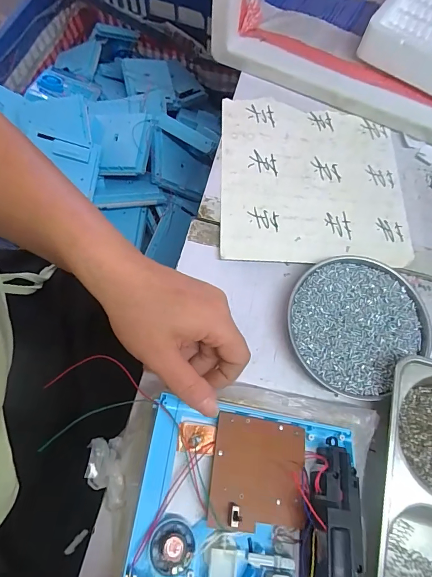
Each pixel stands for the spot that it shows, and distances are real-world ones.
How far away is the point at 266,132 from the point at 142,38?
2.777 feet

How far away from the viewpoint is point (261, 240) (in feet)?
1.225

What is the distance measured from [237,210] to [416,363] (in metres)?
0.227

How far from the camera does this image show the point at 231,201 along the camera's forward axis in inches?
15.15

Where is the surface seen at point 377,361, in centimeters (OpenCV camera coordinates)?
(15.2, 6.9, 32.9)

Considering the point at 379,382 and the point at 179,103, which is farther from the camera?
the point at 179,103

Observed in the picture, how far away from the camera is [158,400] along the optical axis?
262 mm

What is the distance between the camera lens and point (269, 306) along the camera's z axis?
0.356 meters

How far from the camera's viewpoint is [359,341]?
0.337 metres

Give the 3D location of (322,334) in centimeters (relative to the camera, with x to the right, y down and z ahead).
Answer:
(10.3, 4.4, 33.9)

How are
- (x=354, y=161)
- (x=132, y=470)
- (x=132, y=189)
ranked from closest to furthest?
(x=132, y=470) < (x=354, y=161) < (x=132, y=189)

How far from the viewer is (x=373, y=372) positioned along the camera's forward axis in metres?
0.325

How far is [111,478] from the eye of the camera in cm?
27.7

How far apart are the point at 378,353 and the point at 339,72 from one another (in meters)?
0.342

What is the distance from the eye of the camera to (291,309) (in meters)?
0.344

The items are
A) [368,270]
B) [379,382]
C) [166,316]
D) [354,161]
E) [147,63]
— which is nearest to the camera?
[166,316]

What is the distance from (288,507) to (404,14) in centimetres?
55.2

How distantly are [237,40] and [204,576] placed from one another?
546mm

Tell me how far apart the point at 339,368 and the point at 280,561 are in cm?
15.9

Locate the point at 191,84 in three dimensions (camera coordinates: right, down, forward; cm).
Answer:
(-7.1, -60.4, 103.6)

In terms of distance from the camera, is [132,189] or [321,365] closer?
[321,365]

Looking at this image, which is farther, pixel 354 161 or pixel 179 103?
pixel 179 103

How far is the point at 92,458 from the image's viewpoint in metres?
0.264
